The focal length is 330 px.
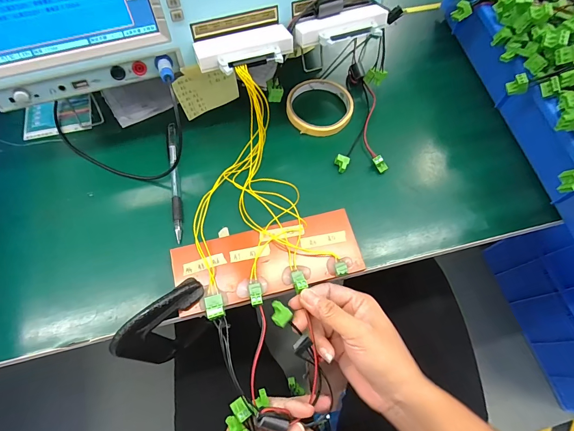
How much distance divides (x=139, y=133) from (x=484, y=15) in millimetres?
467

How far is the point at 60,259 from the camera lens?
35.5cm

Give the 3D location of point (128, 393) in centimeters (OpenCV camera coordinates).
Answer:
(-48.8, 54.8, 98.9)

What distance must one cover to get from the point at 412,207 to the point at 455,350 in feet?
0.856

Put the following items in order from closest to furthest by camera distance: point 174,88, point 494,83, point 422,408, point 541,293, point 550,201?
point 422,408 → point 174,88 → point 550,201 → point 494,83 → point 541,293

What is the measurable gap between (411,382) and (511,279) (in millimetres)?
945

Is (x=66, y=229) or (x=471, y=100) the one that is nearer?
(x=66, y=229)

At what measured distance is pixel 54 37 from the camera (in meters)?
0.288

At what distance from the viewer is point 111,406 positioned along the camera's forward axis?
0.950 meters

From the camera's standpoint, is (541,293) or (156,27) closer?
(156,27)

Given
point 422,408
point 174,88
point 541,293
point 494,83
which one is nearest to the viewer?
point 422,408

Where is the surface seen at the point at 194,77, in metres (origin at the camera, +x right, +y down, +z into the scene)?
(-0.102, -0.150, 0.353)

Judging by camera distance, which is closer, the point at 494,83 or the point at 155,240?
the point at 155,240

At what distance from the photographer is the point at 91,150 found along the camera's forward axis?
0.405m

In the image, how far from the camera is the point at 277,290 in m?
0.333

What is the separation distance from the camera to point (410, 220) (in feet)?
1.255

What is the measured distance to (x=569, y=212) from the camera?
0.370 meters

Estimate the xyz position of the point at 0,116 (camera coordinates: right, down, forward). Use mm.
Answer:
(-369, -127, 409)

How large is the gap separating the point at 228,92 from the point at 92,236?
0.233 m

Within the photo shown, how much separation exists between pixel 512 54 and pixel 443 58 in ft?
0.463

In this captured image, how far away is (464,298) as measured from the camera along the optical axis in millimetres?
1210

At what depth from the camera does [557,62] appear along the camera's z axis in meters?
0.346

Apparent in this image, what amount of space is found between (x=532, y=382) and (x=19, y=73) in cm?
142.7
